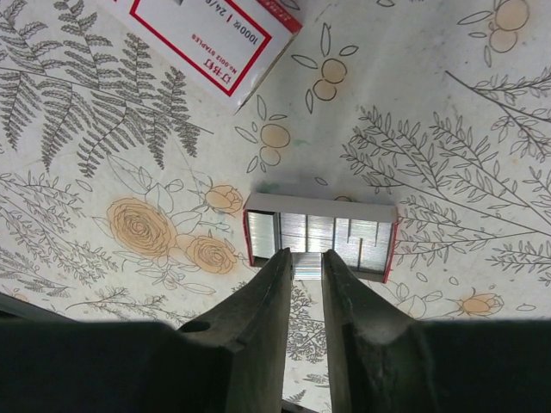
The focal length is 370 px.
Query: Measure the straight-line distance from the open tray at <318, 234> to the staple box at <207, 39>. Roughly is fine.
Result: About 9 centimetres
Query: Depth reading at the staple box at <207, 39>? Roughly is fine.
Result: About 13 centimetres
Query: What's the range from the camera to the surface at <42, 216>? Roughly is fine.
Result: About 23 centimetres
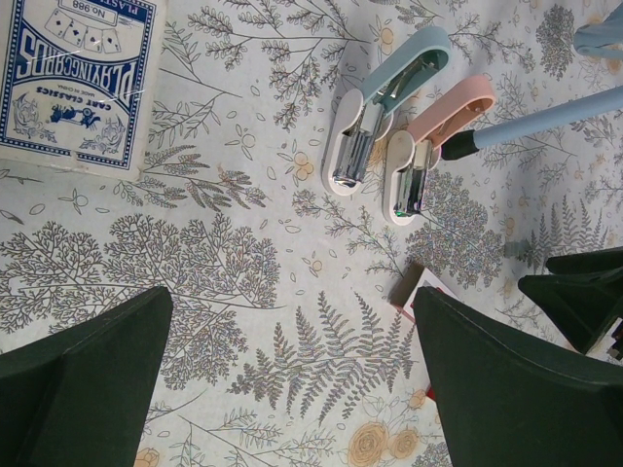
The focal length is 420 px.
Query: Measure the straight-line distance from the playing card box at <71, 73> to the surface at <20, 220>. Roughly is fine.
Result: About 7 centimetres
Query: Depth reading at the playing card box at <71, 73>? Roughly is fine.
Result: About 18 centimetres
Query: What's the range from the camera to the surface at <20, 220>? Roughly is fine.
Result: About 20 centimetres
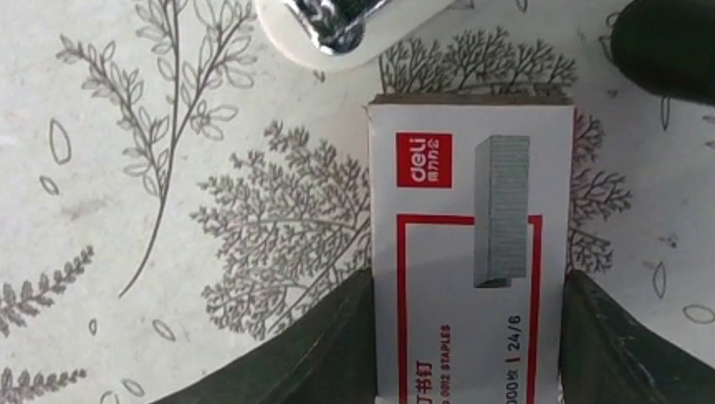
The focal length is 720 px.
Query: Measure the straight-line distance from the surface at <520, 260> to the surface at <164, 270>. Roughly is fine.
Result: About 7 centimetres
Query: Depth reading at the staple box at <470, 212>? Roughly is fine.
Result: About 13 centimetres
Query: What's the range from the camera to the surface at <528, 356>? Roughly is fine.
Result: About 13 centimetres
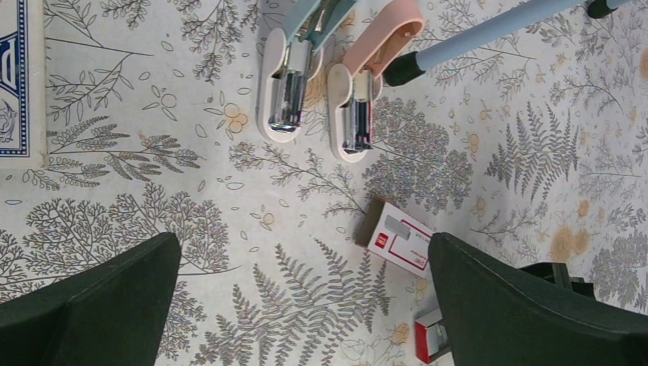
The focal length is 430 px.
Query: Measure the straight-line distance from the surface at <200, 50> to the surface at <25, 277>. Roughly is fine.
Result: About 15 centimetres
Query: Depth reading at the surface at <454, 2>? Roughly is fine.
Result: About 35 centimetres
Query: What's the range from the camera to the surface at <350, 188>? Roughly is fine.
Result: About 31 centimetres
